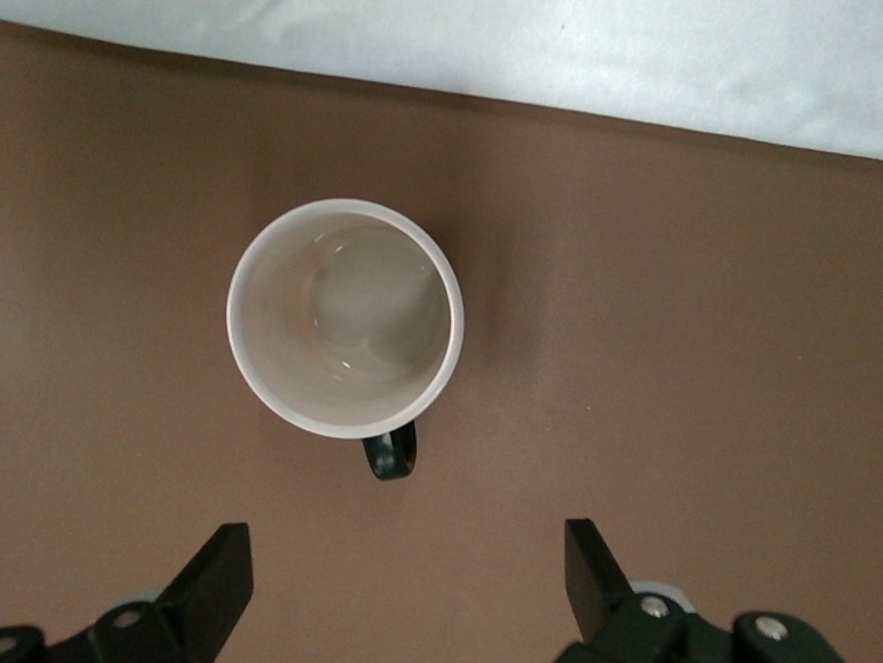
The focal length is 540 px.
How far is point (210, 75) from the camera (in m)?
0.28
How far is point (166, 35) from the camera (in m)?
0.28
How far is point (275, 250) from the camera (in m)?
0.23
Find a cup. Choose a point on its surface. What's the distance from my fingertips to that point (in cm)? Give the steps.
Where the fingertips would meet: pixel (409, 528), depth ≈ 16.4 cm
Cup: pixel (345, 303), depth ≈ 29.5 cm
Forward = object depth − fingertip depth = 29.5 − 16.4 = 13.1 cm
Right of the fingertips ≈ -4.4 cm
Down from the fingertips ≈ -7.7 cm
Distance = √(forward² + right² + down²) = √(13.1² + (-4.4)² + (-7.7)²) = 15.8 cm
